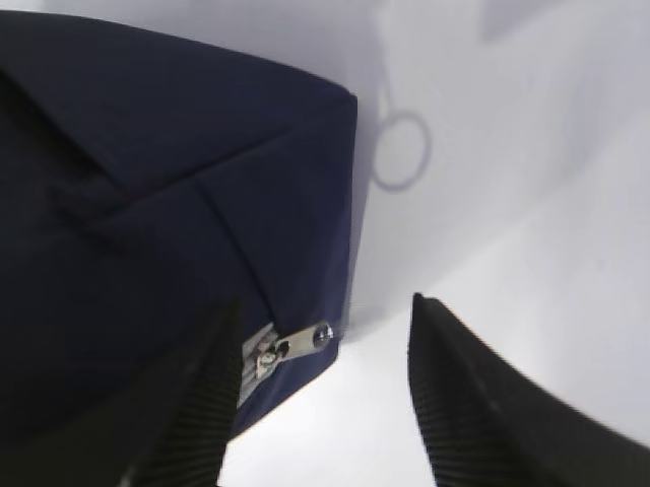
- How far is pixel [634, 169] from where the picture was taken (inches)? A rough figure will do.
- 7 inches
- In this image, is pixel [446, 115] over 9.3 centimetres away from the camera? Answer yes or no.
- yes
